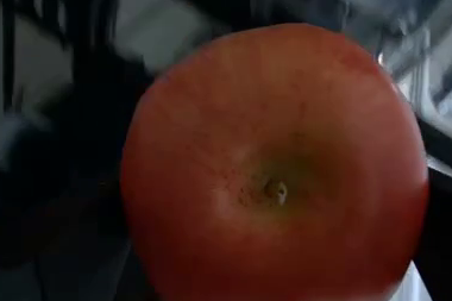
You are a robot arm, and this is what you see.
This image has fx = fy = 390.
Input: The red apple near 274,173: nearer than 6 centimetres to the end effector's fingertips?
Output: yes
